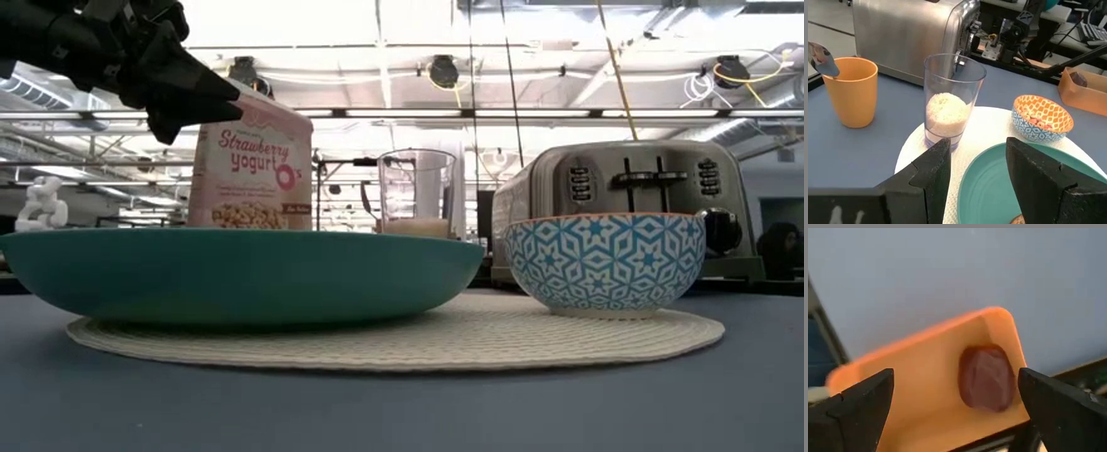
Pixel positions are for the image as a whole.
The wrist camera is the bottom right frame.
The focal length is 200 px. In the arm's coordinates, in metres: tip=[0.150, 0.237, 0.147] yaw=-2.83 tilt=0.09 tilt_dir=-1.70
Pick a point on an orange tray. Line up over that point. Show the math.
Orange tray: at (923, 384)
Spot straight below the gripper: (942, 329)
Offset right in the image ≈ -0.023 m
Offset up in the image ≈ -0.091 m
Image right, in the arm's axes = (cos(yaw), sin(yaw)) = (cos(-2.83), sin(-2.83)) = (-0.952, -0.307)
Image up, in the arm's axes = (-sin(yaw), cos(yaw)) = (0.307, -0.952)
Move = offset right · image right + offset up · image up = -0.023 · (-0.952, -0.307) + (-0.091) · (0.307, -0.952) = (-0.006, 0.094) m
New position = tip + move = (0.150, 0.237) + (-0.006, 0.094) = (0.144, 0.331) m
Length of the move = √((-0.006)² + 0.094²) = 0.094 m
Lined up before moving (within 0.02 m)? 0.094 ≥ 0.02, so no
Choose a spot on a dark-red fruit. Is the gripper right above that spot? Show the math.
Dark-red fruit: at (986, 379)
Spot straight below the gripper: (942, 329)
Offset right in the image ≈ 0.053 m
Offset up in the image ≈ -0.061 m
Image right, in the arm's axes = (cos(yaw), sin(yaw)) = (cos(-2.83), sin(-2.83)) = (-0.952, -0.307)
Image up, in the arm's axes = (-sin(yaw), cos(yaw)) = (0.307, -0.952)
Move = offset right · image right + offset up · image up = 0.053 · (-0.952, -0.307) + (-0.061) · (0.307, -0.952) = (-0.069, 0.042) m
New position = tip + move = (0.150, 0.237) + (-0.069, 0.042) = (0.081, 0.279) m
Length of the move = √((-0.069)² + 0.042²) = 0.081 m
Lined up (within 0.02 m)? 0.081 ≥ 0.02, so no
